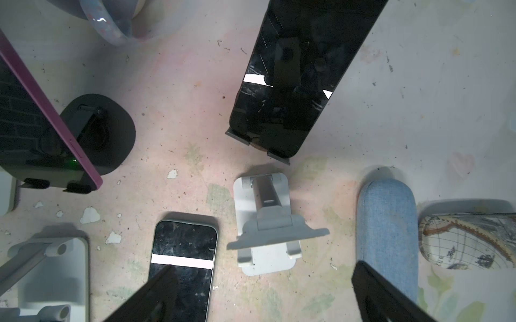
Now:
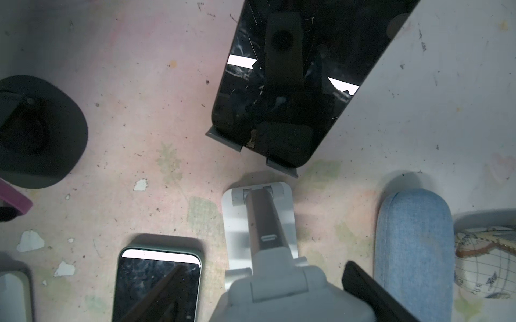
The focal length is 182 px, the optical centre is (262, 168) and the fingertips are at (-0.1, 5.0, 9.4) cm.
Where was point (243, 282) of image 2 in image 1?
[251, 221]
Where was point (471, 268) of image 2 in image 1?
[434, 243]
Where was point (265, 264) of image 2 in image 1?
[265, 213]
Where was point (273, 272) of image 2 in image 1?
[271, 216]
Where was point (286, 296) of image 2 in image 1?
[278, 228]
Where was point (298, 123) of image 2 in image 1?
[290, 123]
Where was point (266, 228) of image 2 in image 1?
[266, 195]
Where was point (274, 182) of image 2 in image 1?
[274, 173]
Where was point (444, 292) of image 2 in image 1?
[410, 260]
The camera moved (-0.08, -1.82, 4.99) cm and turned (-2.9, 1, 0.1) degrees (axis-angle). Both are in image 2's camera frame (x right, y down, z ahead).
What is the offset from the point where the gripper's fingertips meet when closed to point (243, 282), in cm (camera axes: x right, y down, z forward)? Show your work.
Match in image 1: (251, 221)
Lens distortion: small
With the camera's turn undone = (251, 221) rotated by (2.9, -1, -0.1) degrees = (248, 211)
Shift in y = 211 − 282 = -71 px
Pixels from centre = 211 − 168 = 43 px
Depth = (focal length × move down − pixels from centre × move ahead) ÷ shift = (182 × (-1.82) − 43 × 4.99) ÷ (-71) = (-331.24 − 214.57) ÷ (-71) = -545.81 ÷ (-71) = 7.7 cm
Right of the camera ≈ -0.8 cm
Down from the camera ≈ 4.5 cm
From the fingertips = (right, down, depth) − fingertips = (-0.8, 4.5, 7.7) − (-0.1, 5.0, 9.4) = (-0.7, -0.5, -1.7) cm
Would the fingertips close on that exact spot? maybe
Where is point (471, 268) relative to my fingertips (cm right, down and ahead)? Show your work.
Match in image 1: (434, 243)
Lens distortion: small
With the camera's turn undone = (434, 243) rotated by (2.9, -1, -0.1) degrees = (425, 231)
Shift in x = 425 − 471 = -46 px
Pixels from centre = 425 − 262 = 163 px
Depth = (focal length × move right − pixels from centre × move ahead) ÷ shift = (182 × (-0.08) − 163 × 4.99) ÷ (-46) = (-14.56 − 813.37) ÷ (-46) = -827.93 ÷ (-46) = 18.0 cm
Right of the camera ≈ 20.8 cm
Down from the camera ≈ 9.2 cm
From the fingertips = (right, down, depth) − fingertips = (20.8, 9.2, 18.0) − (-0.1, 5.0, 9.4) = (20.9, 4.2, 8.6) cm
Would the fingertips close on that exact spot? no
